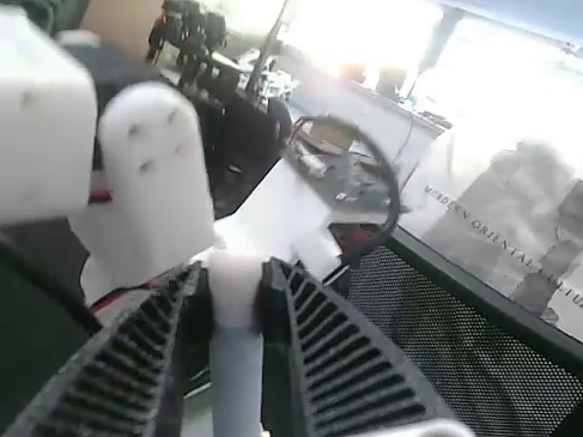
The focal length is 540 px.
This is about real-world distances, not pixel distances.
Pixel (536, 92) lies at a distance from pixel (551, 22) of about 0.36m.
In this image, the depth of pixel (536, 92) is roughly 2.93m.
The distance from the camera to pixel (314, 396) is 0.09m.
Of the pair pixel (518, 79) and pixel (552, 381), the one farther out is pixel (518, 79).
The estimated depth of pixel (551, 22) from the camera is 2.79m.
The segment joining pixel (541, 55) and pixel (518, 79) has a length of 0.16m.
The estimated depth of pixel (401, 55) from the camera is 3.24m.
